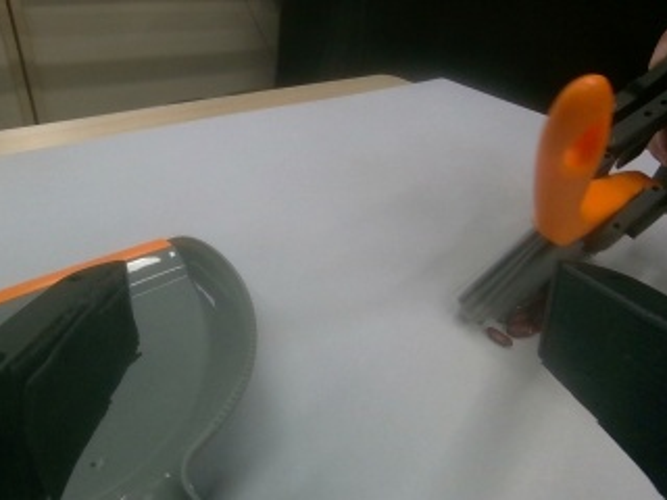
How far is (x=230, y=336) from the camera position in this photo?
0.20 metres

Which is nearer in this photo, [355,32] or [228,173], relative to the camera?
[228,173]

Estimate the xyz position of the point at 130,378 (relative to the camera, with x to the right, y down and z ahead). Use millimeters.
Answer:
(-88, 55, 187)

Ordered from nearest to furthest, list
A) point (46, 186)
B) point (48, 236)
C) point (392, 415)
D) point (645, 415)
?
point (645, 415) → point (392, 415) → point (48, 236) → point (46, 186)

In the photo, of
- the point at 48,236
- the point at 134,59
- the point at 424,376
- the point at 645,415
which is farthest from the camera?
the point at 134,59

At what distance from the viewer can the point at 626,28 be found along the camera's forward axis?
31.79 inches

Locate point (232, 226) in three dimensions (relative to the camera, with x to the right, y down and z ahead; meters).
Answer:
(-0.068, -0.016, 0.297)

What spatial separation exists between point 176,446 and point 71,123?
39.1cm

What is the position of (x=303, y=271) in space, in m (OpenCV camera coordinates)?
(-0.019, 0.013, 0.270)

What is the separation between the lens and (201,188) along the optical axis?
0.33 meters

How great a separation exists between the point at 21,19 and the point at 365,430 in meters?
1.41

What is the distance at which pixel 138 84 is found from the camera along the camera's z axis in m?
1.41

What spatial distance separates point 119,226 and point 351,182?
18.2cm

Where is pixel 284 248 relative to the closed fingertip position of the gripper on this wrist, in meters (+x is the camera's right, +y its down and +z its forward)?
(-0.030, -0.008, 0.171)

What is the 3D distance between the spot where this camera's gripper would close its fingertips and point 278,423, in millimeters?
100

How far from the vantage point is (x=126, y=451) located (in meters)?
0.16

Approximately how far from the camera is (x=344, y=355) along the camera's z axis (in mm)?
223

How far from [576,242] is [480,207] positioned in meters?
0.14

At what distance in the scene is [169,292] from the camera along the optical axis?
0.23 m

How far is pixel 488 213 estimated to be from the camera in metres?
0.36

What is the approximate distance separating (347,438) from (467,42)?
1.08 m

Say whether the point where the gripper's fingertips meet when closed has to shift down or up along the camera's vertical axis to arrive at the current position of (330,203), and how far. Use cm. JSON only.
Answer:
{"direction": "up", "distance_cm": 4.3}

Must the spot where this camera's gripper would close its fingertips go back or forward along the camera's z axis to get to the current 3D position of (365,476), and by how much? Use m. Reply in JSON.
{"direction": "forward", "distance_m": 0.062}

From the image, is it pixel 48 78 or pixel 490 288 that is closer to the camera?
pixel 490 288

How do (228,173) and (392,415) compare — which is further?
(228,173)

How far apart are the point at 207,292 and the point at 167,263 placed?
3.3 cm

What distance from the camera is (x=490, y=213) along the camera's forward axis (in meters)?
0.37
